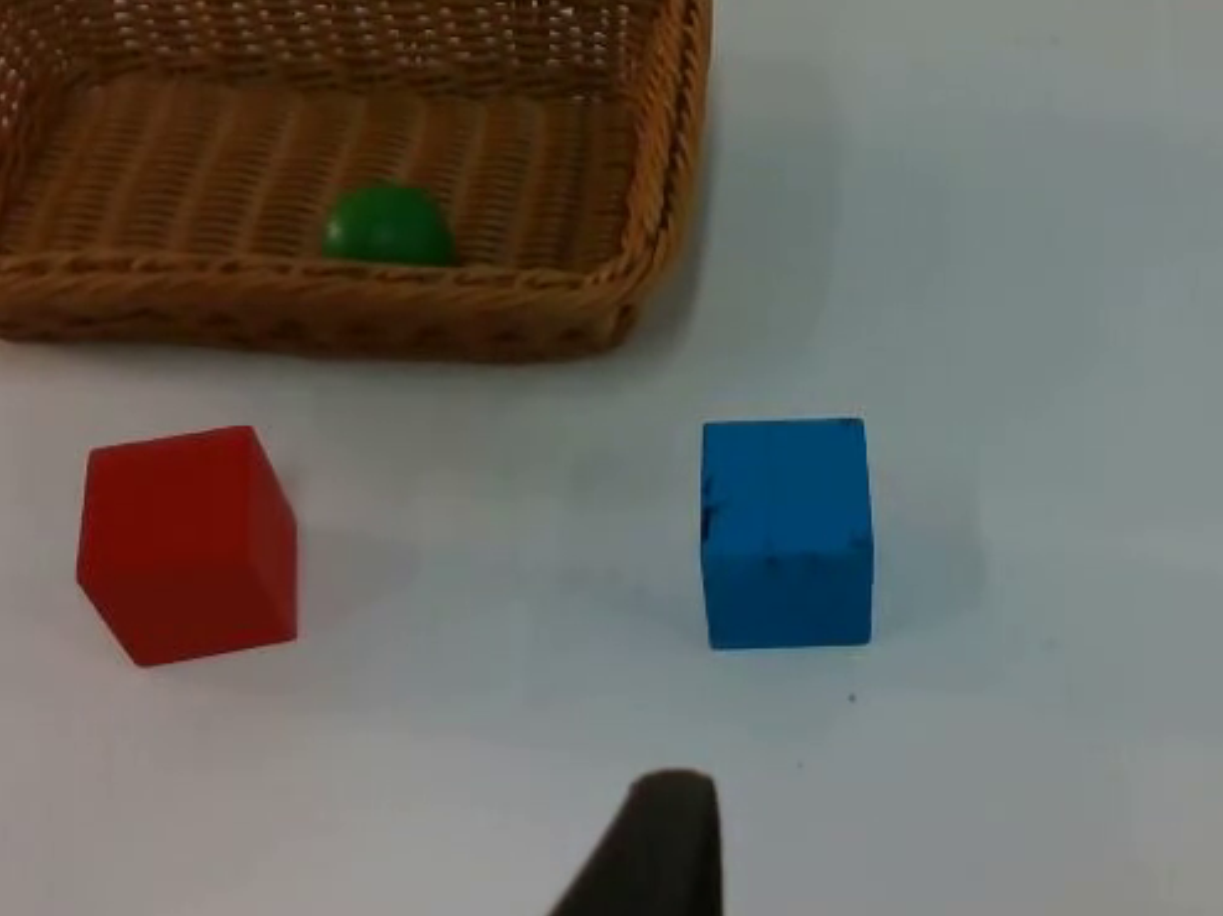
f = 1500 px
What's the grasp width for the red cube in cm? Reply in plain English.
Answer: 6.8 centimeters wide.
